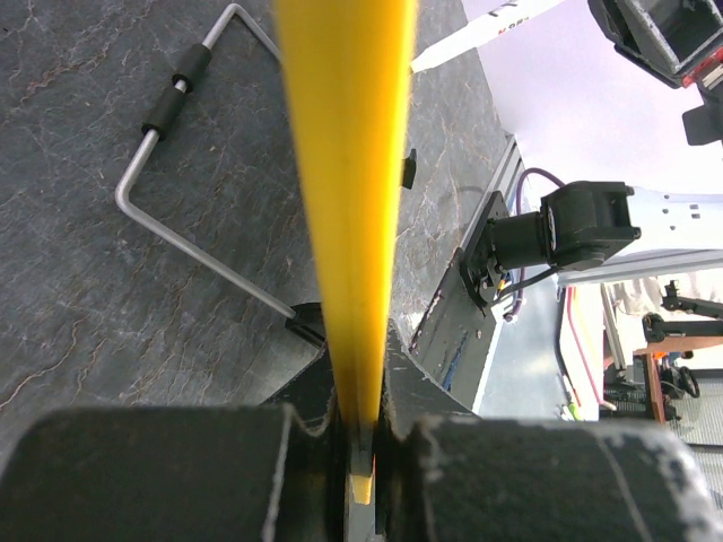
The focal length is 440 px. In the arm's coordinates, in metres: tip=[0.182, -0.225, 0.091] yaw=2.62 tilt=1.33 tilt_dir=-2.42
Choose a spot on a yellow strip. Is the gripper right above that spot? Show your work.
Yellow strip: pixel (347, 50)
Spot straight below the gripper: (203, 352)
Offset right in the picture ≈ -0.095 m, ignoring height (the point only appears right of the landing spot because of the viewpoint)
Offset up in the picture ≈ 0.001 m
Picture right, in the arm's axes = (cos(yaw), sin(yaw)) = (cos(2.62), sin(2.62)) = (-0.867, 0.498)
Picture up, in the arm's axes = (-sin(yaw), cos(yaw)) = (-0.498, -0.867)
Move = offset right × picture right + offset up × picture up = -0.095 × (-0.867, 0.498) + 0.001 × (-0.498, -0.867) = (0.082, -0.048) m
Target = tip + move = (0.182, -0.225) + (0.082, -0.048) = (0.264, -0.273) m
Length of the move = √(0.082² + (-0.048)²) = 0.095 m
Lined up (within 0.02 m)? 0.095 ≥ 0.02, so no
